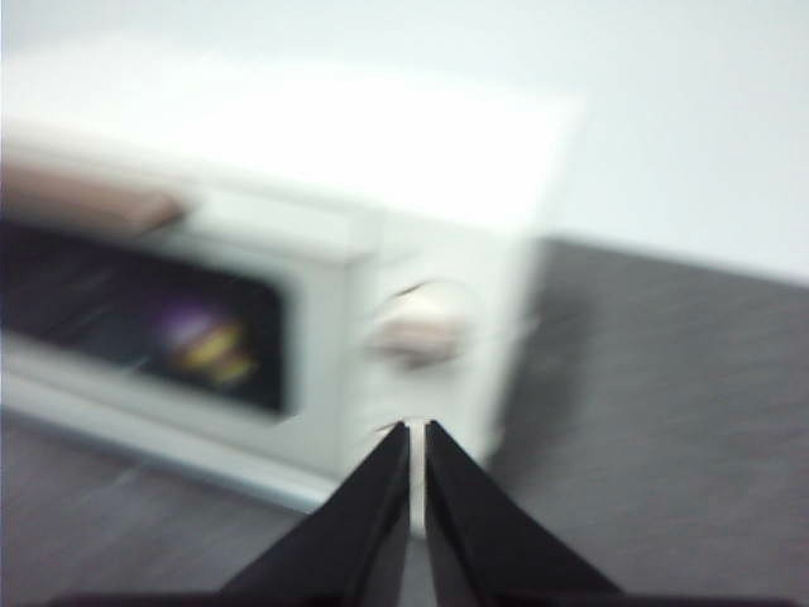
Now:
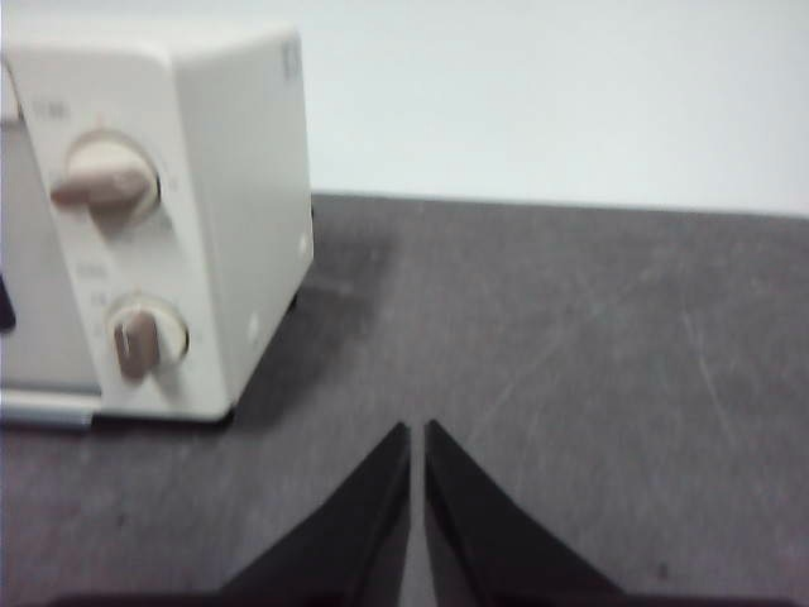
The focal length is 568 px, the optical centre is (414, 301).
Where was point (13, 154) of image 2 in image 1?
[340, 287]
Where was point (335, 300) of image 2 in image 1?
[537, 374]
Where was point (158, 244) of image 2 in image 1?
[453, 384]
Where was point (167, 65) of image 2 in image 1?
[514, 242]
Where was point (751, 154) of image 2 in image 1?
out of view
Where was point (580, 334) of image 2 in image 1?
out of view
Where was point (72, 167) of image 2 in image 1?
[394, 310]
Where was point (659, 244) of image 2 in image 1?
out of view
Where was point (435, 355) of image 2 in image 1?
[650, 468]
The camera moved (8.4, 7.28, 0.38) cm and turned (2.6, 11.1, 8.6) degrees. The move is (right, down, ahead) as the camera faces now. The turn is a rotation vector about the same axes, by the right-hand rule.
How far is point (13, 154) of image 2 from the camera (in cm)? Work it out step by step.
Same point in image 1: (340, 287)
Lens distortion: small
Without the rotation = (340, 287) rotated by (-2.6, -11.1, -8.6) degrees = (225, 333)
Parallax in x = 225 - 13 = 212 px
Pixels from centre = 225 - 414 = -189 px
Depth = (focal length × move right - pixels from centre × move ahead) / parallax = (568 × 8.4 - (-189) × 0.38) / 212 = (4771.2 - (-71.82)) / 212 = 4843.02 / 212 = 22.8 cm
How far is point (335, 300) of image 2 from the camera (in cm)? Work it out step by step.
Same point in image 1: (537, 374)
Lens distortion: small
Without the rotation = (537, 374) rotated by (-2.6, -11.1, -8.6) degrees = (437, 387)
Parallax in x = 437 - 335 = 102 px
Pixels from centre = 437 - 414 = 23 px
Depth = (focal length × move right - pixels from centre × move ahead) / parallax = (568 × 8.4 - 23 × 0.38) / 102 = (4771.2 - 8.74) / 102 = 4762.46 / 102 = 46.7 cm
